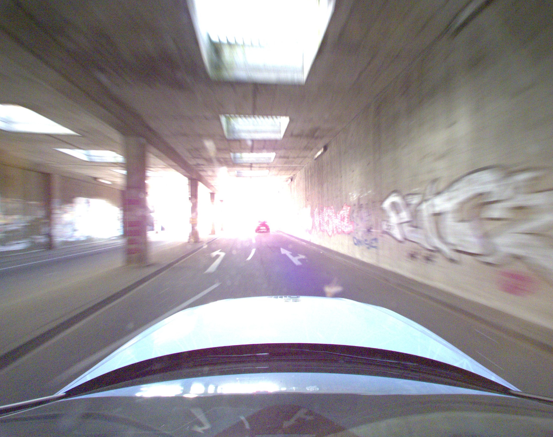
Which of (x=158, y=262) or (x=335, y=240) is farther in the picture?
(x=335, y=240)

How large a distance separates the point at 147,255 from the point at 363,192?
7441 mm

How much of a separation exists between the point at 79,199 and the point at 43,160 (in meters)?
4.30

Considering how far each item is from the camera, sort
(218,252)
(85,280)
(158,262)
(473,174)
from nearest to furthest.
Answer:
(473,174)
(85,280)
(158,262)
(218,252)

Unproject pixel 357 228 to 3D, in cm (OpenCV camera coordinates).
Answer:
(273, 38, 734)

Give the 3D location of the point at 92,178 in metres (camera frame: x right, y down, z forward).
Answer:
(-14.05, -2.86, 15.51)

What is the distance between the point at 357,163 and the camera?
7.20m

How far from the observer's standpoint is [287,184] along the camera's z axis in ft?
63.4

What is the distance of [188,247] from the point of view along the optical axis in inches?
444

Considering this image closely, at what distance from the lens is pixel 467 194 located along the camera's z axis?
360 cm

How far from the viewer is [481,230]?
134 inches

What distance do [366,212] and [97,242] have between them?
64.3ft

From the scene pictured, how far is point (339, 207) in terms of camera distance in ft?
28.8

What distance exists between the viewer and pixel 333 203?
9.34 m

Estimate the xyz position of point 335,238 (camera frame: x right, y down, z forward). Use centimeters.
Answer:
(245, 94, 926)

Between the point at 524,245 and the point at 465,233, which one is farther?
the point at 465,233

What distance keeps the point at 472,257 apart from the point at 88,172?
1913cm

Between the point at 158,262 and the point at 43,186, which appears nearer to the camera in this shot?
the point at 158,262

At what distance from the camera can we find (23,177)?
10929 millimetres

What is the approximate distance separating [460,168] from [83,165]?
54.2 ft

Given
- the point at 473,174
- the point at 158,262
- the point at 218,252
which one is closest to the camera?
the point at 473,174

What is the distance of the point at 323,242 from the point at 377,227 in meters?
4.68

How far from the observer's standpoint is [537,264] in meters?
2.74
